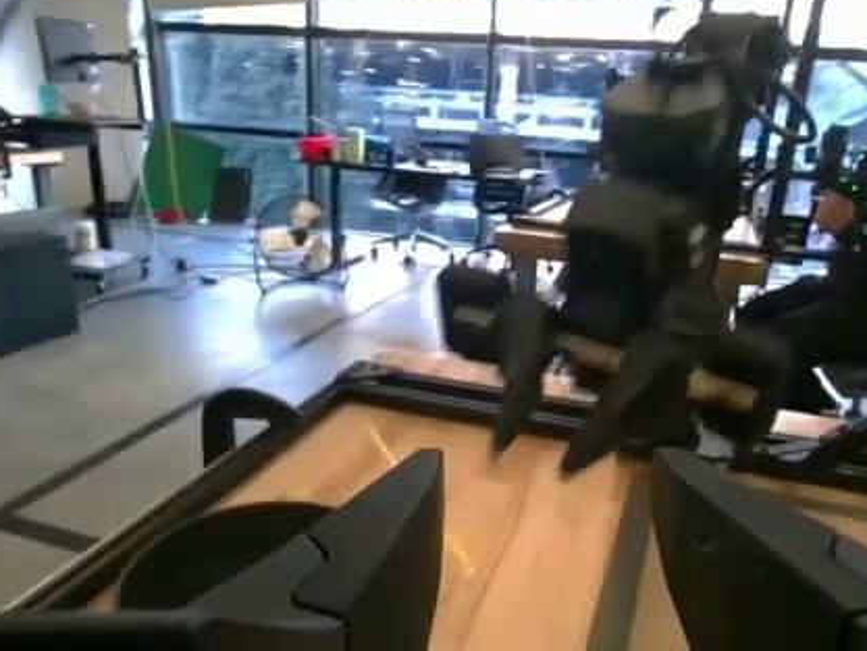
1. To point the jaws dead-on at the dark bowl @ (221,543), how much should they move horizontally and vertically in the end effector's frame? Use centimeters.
18.6 centimeters to the left, 20.1 centimeters down.
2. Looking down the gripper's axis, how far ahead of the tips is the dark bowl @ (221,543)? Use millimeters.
273 millimeters.
